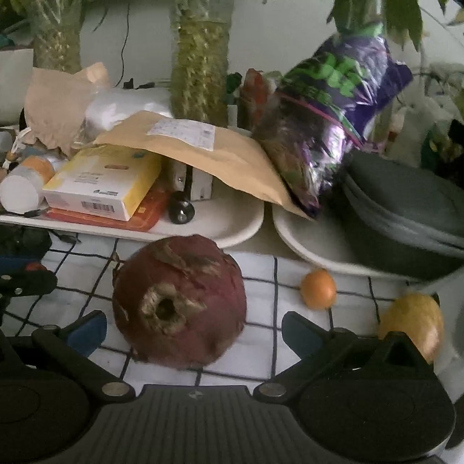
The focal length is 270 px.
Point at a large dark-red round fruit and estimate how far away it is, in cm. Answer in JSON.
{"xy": [179, 303], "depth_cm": 11.6}
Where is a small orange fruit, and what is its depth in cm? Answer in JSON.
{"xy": [318, 288], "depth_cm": 17.6}
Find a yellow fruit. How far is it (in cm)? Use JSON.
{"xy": [413, 323], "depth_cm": 12.5}
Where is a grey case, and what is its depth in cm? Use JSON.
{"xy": [413, 211], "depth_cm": 15.4}
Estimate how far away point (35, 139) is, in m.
0.240
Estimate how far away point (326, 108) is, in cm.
19.4
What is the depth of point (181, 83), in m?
0.287
